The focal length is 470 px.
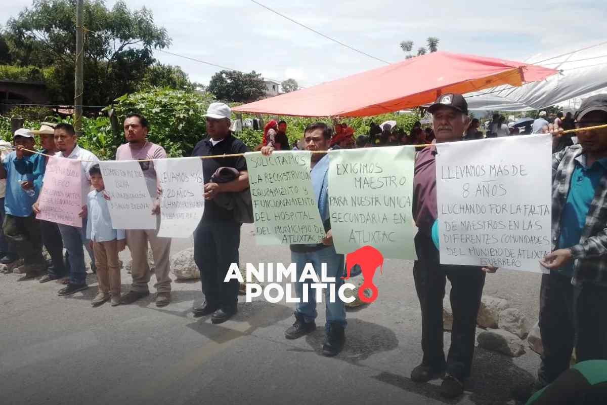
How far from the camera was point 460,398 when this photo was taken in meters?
3.00

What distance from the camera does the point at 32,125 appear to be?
13.3m

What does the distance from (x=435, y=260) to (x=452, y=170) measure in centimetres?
67

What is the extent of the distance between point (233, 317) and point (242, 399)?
4.83ft

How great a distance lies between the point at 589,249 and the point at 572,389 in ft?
3.68

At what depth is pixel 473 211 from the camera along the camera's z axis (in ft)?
9.25

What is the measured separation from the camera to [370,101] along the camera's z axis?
5.70 metres

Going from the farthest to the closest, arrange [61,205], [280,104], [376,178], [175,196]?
[280,104] > [61,205] > [175,196] > [376,178]

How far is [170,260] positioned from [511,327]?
445 cm

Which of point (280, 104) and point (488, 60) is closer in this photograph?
point (488, 60)

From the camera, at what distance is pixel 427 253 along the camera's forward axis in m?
3.21

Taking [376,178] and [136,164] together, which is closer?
[376,178]

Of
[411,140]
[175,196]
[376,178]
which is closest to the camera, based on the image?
[376,178]

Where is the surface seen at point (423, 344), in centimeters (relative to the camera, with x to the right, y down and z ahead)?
(85, 100, 328)

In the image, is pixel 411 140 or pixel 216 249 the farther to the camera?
pixel 411 140

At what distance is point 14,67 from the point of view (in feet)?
121

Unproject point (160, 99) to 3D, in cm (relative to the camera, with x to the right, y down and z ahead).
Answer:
(-273, -196, 889)

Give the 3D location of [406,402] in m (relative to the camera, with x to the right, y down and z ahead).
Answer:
(0.66, 1.28, 2.98)

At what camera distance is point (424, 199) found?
10.1 feet

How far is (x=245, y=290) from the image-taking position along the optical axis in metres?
5.27

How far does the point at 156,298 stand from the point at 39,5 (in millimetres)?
35909

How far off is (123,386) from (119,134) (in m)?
6.89

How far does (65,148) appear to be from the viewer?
203 inches
